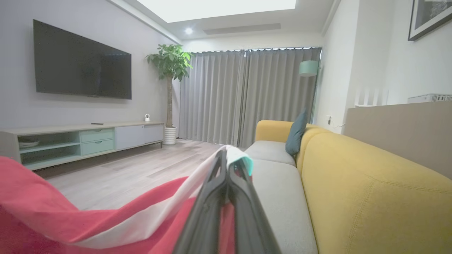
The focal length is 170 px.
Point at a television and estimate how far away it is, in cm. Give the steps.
Location: (81, 65)
Edge pixels: (79, 95), (84, 37)
Apparent span = sqrt((84 - 79)^2 + (95 - 37)^2) = 58 px
Actual span ≈ 73.3 cm
Depth = focal length * actual span / apparent span = 170 * 73.3 / 58 = 214.8 cm
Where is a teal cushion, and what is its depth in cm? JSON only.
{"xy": [297, 132], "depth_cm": 176.7}
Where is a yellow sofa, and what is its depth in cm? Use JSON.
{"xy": [356, 190], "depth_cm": 49.0}
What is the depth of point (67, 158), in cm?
185.3
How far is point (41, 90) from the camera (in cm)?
175.6
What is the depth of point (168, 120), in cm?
375.0
